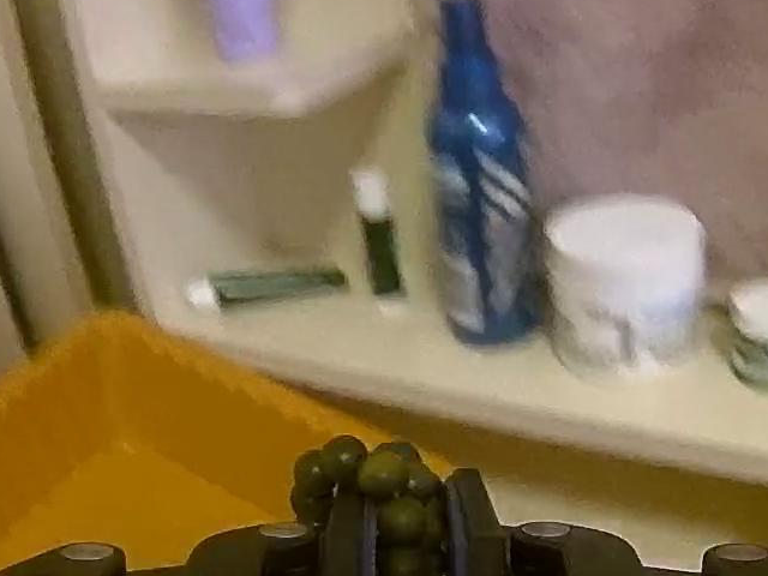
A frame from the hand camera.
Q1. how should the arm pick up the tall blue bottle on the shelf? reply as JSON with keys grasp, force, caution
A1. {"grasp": "from the side, around the body", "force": "gentle but firm", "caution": "keep it upright and don't bump the white tub next to it"}

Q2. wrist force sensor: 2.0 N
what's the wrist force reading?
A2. 2.0 N

Q3. How far off is the small jar at pixel (767, 334) from whoever took this picture? Tell me briefly.
A3. 330 mm from the camera.

Q4. Give the depth of the blue spray bottle at pixel (478, 175) relative to the camera. Tell me briefly.
A4. Estimated at 362 mm.

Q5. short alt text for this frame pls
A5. Robot gripper facing a cream shelf of toiletry-like containers

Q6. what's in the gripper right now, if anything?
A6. a clump of dark green round beads or balls

